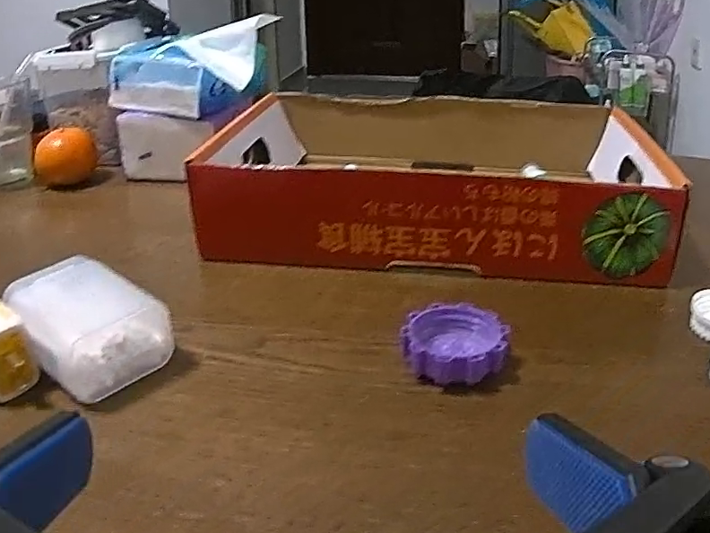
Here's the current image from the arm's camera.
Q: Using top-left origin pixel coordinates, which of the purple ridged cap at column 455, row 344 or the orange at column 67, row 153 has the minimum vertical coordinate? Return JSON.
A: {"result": "the orange"}
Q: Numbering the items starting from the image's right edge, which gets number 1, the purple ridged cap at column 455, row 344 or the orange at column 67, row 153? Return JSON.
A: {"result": "the purple ridged cap"}
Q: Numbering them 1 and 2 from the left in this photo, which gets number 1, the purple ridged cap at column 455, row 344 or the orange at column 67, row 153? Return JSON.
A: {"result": "the orange"}
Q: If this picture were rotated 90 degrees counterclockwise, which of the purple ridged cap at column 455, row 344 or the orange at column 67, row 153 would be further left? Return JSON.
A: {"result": "the orange"}
